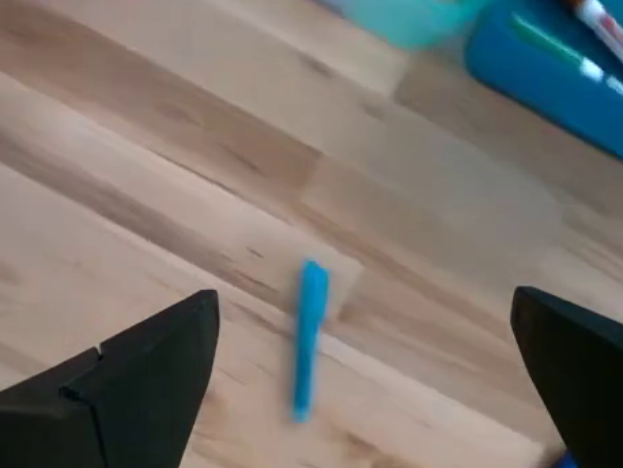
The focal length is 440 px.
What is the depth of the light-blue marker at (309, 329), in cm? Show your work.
True size ≈ 9.1 cm
Opposite edges: (301, 421), (316, 262)
Size in the image = √((316 − 301)² + (421 − 262)²) = 160 px
Distance from the camera = focal length × true size ÷ size in the image = 440 × 9.1 ÷ 160 = 25.0 cm
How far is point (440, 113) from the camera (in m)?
0.24
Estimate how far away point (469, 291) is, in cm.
24.8
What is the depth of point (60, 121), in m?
0.24
